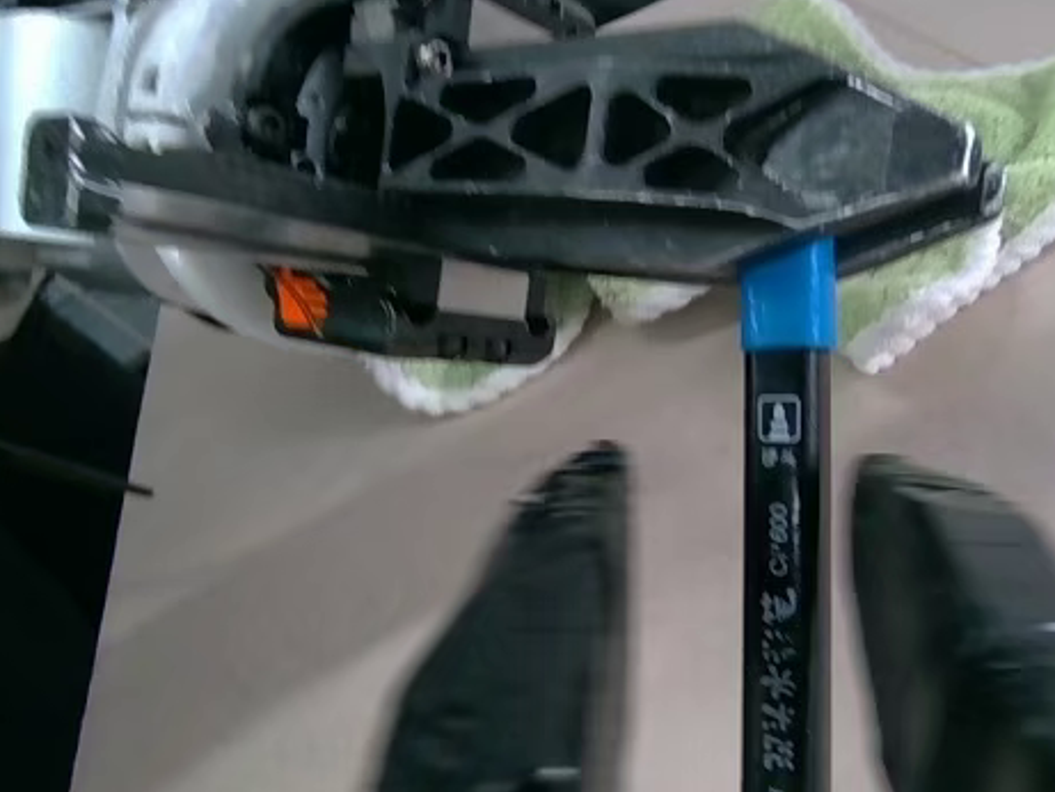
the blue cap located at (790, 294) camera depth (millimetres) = 98
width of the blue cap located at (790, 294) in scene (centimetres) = 1.0
